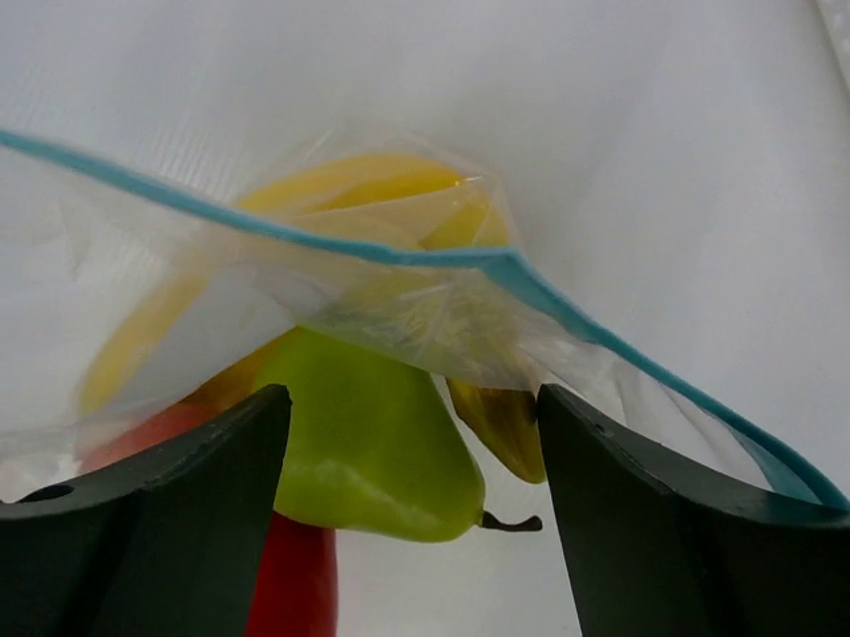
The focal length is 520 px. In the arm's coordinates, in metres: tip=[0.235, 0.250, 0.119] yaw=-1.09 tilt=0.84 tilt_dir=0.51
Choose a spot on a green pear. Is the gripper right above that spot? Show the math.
Green pear: pixel (372, 451)
Going straight down, the gripper lands at: (415, 380)
Error right in the image ~ -0.013 m
Error up in the image ~ -0.020 m
Image right, in the arm's axes = (cos(yaw), sin(yaw)) = (cos(-1.09), sin(-1.09)) = (0.462, -0.887)
Image up, in the arm's axes = (-sin(yaw), cos(yaw)) = (0.887, 0.462)
Move = error right * image right + error up * image up = -0.013 * (0.462, -0.887) + (-0.020) * (0.887, 0.462) = (-0.024, 0.002) m
Goal = tip + move = (0.235, 0.250) + (-0.024, 0.002) = (0.211, 0.252) m
Length of the move = sqrt((-0.024)**2 + 0.002**2) = 0.024 m
Lined up (within 0.02 m)? 0.024 >= 0.02, so no
